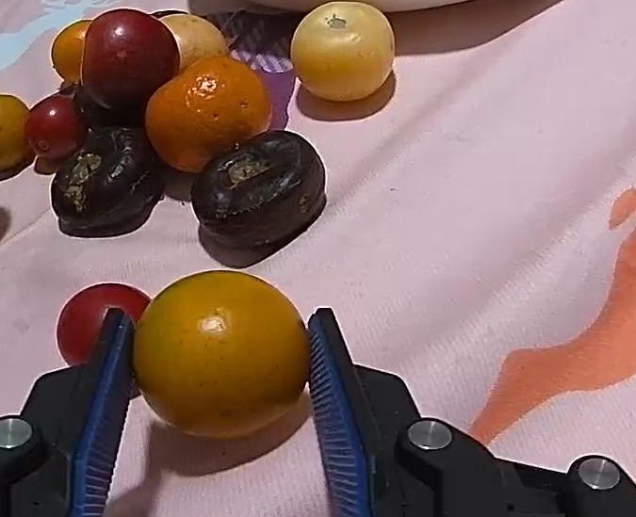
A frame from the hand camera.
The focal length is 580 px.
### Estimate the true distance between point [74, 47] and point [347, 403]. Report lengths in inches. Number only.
10.0

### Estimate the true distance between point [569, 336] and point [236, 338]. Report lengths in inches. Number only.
3.2

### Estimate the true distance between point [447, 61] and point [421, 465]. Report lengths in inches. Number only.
7.5

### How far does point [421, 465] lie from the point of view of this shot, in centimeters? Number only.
7.9

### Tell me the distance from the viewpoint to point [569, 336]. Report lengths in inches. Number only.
5.2

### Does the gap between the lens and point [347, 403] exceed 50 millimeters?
yes

